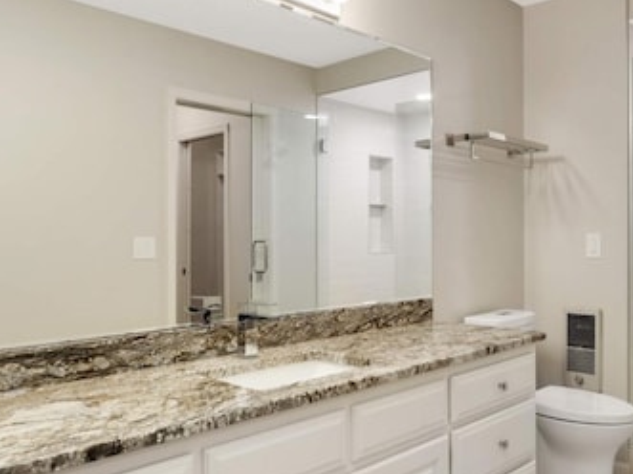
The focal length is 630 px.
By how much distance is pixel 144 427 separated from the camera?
1297mm

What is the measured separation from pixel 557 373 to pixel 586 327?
29cm

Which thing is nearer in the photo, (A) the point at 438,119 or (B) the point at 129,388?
(B) the point at 129,388

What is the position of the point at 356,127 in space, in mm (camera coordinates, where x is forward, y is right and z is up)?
(2574, 172, 444)

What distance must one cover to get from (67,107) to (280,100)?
0.74 m

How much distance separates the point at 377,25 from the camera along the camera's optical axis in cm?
257

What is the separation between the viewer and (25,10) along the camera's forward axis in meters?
1.70

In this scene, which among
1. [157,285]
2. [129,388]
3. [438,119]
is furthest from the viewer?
[438,119]

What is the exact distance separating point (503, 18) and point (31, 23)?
235 cm

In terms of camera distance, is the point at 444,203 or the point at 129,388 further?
the point at 444,203

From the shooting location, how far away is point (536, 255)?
331 cm

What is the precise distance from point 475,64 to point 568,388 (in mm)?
1658

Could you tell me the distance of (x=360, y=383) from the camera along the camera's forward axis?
167 cm

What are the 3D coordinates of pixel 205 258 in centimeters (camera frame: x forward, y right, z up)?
(205, -34, -7)

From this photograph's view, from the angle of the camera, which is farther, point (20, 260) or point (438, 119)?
point (438, 119)

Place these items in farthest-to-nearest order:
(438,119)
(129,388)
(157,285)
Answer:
(438,119) → (157,285) → (129,388)

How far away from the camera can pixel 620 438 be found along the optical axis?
8.23 ft

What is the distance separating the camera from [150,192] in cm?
192

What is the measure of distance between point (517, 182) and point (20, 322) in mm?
2472

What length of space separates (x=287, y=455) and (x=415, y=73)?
5.88ft

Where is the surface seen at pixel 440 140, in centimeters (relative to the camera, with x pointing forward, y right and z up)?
(283, 57, 44)

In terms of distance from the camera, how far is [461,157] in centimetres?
294

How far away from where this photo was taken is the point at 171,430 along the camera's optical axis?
130cm
